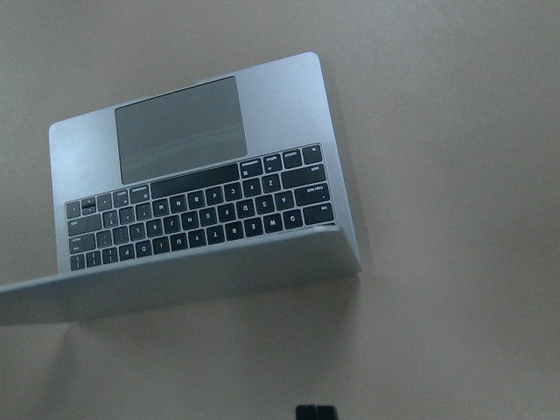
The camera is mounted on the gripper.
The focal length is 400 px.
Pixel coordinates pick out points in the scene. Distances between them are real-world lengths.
How far apart, point to point, are the point at x=457, y=86 and the point at x=126, y=176?

13.0 inches

Could you work out the distance between the point at x=318, y=62 and the point at x=37, y=325?

15.6 inches

Can you tell me whether the point at x=37, y=325 or the point at x=457, y=86 is closer to the camera?

the point at x=457, y=86

How far is the point at x=36, y=252 to the point at x=160, y=115?

8.0 inches

Work out how far the point at x=36, y=252 is from the camera's viewpoint.

17.2 inches

How far away from the viewer does the point at x=160, y=115 sit?

16.4 inches

The point at x=204, y=35 is less than 30 inches from camera, true? True or false?

true

